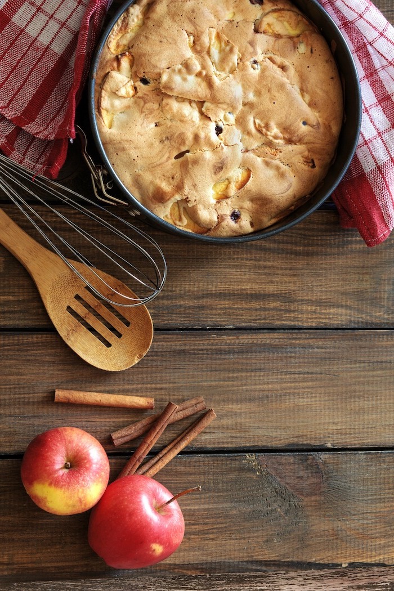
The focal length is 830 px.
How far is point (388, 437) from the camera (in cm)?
71.4
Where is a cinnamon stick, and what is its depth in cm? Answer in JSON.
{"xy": [104, 399], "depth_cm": 67.7}
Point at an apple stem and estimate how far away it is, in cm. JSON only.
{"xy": [178, 496], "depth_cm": 64.5}
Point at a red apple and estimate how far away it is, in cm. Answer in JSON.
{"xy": [135, 523], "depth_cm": 63.4}
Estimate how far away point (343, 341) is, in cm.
71.0
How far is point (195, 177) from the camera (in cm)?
61.8
